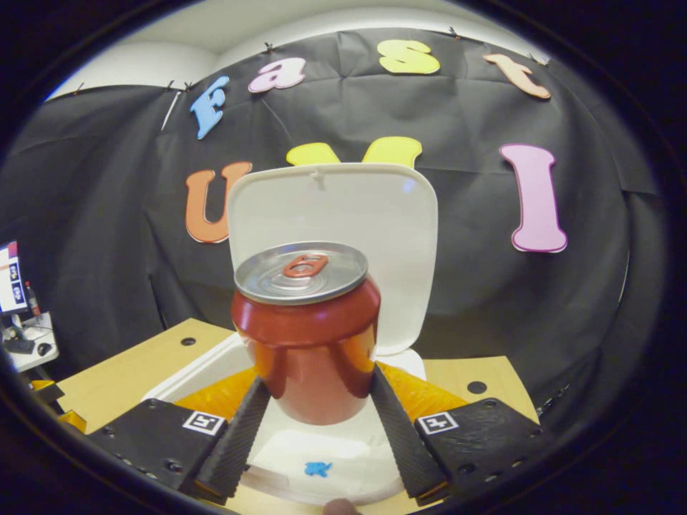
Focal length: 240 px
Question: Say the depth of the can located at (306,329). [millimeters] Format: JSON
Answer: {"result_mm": 74}

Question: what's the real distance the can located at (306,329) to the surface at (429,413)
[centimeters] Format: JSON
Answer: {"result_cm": 7.2}

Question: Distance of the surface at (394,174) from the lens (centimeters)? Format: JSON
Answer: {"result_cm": 16.2}

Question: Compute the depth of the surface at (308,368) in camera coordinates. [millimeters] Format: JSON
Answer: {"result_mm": 79}

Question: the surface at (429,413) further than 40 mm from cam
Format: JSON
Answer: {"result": true}

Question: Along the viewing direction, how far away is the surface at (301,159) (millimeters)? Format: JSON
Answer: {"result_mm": 550}

